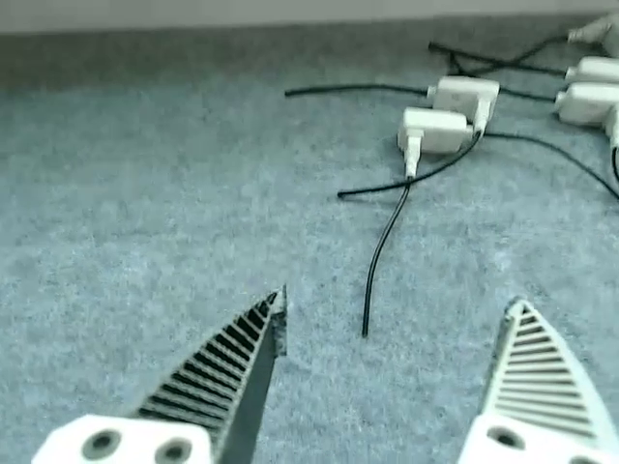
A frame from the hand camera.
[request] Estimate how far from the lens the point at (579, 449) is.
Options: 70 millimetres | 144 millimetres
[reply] 70 millimetres
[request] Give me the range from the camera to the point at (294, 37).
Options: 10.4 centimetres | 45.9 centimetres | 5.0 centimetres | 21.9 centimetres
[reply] 45.9 centimetres
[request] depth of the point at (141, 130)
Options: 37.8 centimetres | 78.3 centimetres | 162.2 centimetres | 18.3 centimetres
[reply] 37.8 centimetres
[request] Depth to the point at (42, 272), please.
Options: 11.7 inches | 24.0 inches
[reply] 11.7 inches
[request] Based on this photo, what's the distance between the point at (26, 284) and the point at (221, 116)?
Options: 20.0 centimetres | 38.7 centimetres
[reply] 20.0 centimetres
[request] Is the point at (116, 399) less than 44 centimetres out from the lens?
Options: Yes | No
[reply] Yes
